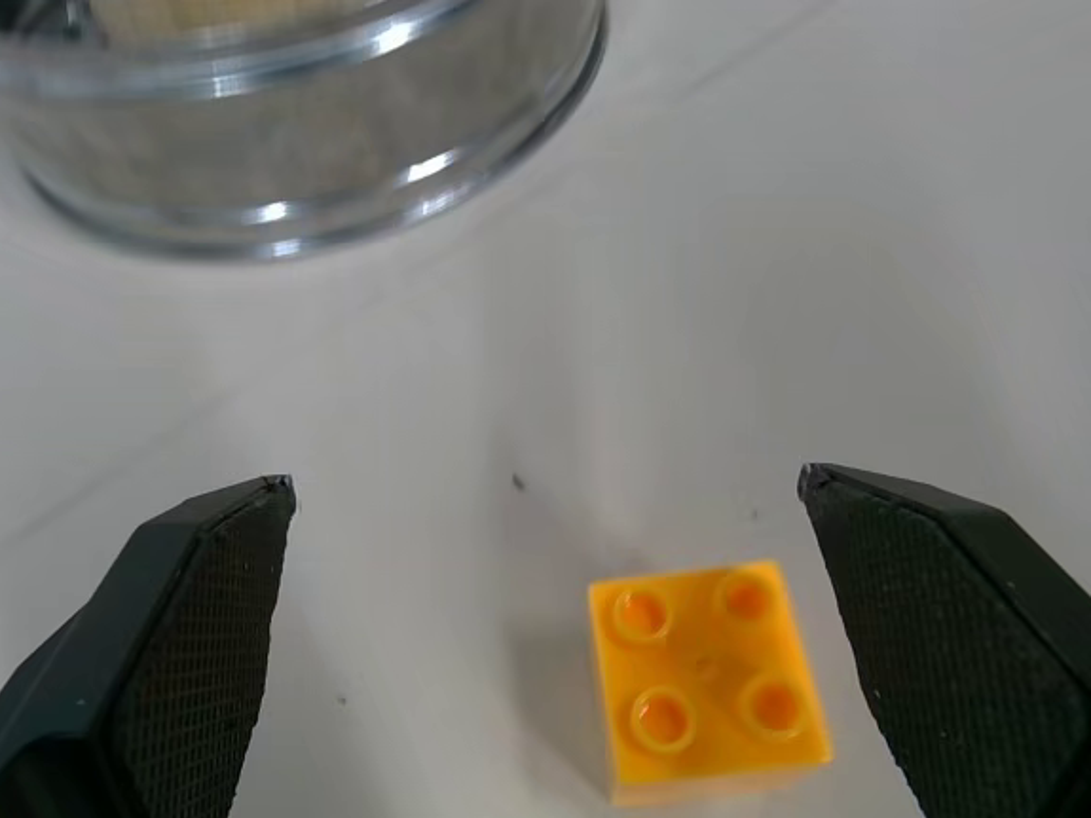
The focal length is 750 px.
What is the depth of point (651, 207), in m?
0.23
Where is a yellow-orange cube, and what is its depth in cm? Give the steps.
Position in the image: (704, 682)
Edges: (601, 695), (808, 670)
Size in pixels = sqrt((808 - 601)^2 + (695 - 670)^2) = 209 px
True size: about 3.3 cm
Depth = focal length * true size / size in pixels = 750 * 3.3 / 209 = 11.8 cm
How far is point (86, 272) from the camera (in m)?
0.24
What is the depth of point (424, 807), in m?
0.14
